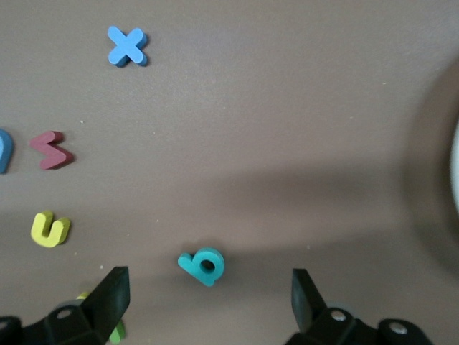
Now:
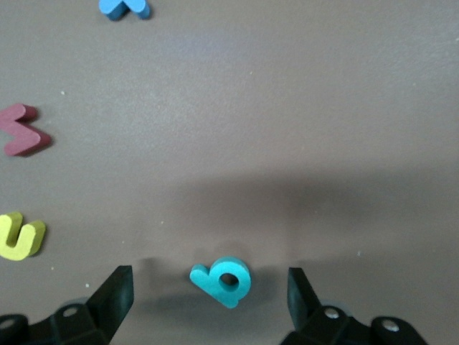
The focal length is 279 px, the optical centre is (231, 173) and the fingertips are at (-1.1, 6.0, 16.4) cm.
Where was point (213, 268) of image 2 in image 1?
[195, 256]
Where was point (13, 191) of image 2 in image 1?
[46, 195]
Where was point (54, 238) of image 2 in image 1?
[76, 231]
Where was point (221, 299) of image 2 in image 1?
[201, 279]
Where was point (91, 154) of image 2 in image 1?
[103, 167]
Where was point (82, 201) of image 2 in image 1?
[97, 203]
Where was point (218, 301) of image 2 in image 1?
[199, 281]
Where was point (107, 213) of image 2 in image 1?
[116, 213]
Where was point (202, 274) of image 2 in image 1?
[187, 260]
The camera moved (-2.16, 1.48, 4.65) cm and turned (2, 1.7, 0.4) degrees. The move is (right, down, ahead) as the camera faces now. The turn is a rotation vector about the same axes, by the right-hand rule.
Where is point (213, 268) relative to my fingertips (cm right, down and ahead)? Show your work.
Same point in image 1: (195, 256)
Lens distortion: small
Corrected for the turn = (195, 256) rotated by (-2, -1.7, -0.4) degrees = (187, 267)
Disparity in x = 187 - 213 = -26 px
Pixels from centre = 187 - 231 = -44 px
Depth = (focal length * move right - pixels from centre * move ahead) / disparity = (279 * (-2.16) - (-44) * 4.65) / (-26) = (-602.64 - (-204.6)) / (-26) = -398.04 / (-26) = 15.3 cm
Right of the camera = (x - centre x) * depth / focal length = (213 - 231) * 15.3 / 279 = -1.0 cm
Down from the camera = (y - centre y) * depth / focal length = (268 - 173) * 15.3 / 279 = 5.2 cm
From the fingertips = (right, down, depth) - fingertips = (-1.0, 5.2, 15.3) - (-1.1, 6.0, 16.4) = (0.1, -0.8, -1.1) cm
Would closing now pinch that exact spot? yes
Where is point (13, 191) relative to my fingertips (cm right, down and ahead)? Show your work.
Same point in image 1: (46, 195)
Lens distortion: small
Corrected for the turn = (46, 195) rotated by (-2, -1.7, -0.4) degrees = (33, 207)
Disparity in x = 33 - 13 = 20 px
Pixels from centre = 33 - 231 = -198 px
Depth = (focal length * move right - pixels from centre * move ahead) / disparity = (279 * (-2.16) - (-198) * 4.65) / 20 = (-602.64 - (-920.7)) / 20 = 318.06 / 20 = 15.9 cm
Right of the camera: about -12.6 cm
Down from the camera: about 1.0 cm
From the fingertips = (right, down, depth) - fingertips = (-12.6, 1.0, 15.9) - (-1.1, 6.0, 16.4) = (-11.5, -5.0, -0.5) cm
Would closing now pinch that exact spot? no
